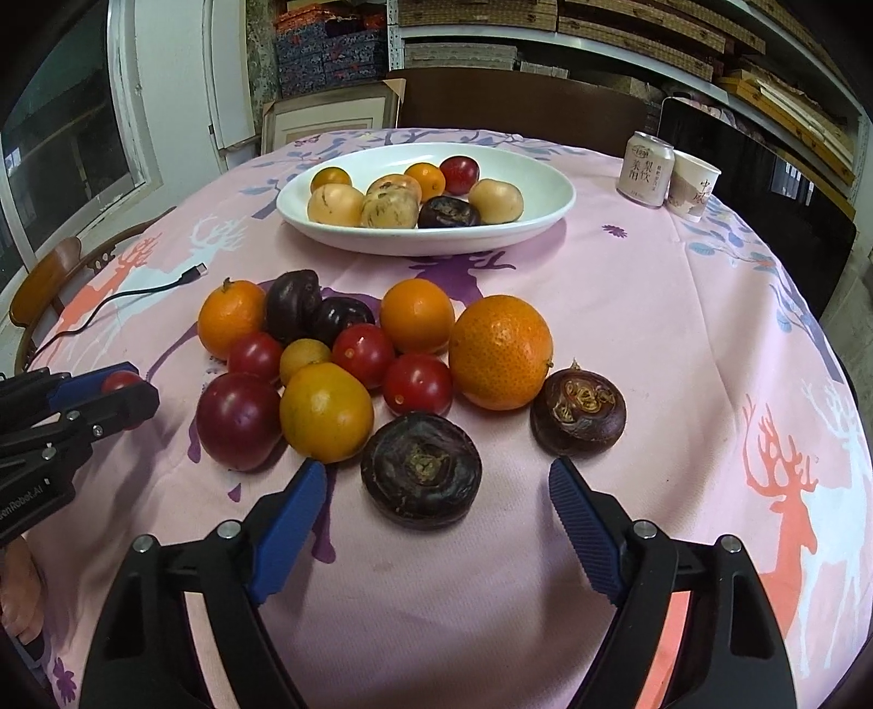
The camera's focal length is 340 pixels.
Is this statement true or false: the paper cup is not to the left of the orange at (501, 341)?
true
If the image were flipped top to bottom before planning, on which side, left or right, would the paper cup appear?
right
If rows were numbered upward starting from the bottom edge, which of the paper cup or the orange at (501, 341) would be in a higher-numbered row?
the paper cup
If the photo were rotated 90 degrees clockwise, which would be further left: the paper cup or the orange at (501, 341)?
the orange
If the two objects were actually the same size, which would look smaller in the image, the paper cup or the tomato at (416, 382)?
the paper cup
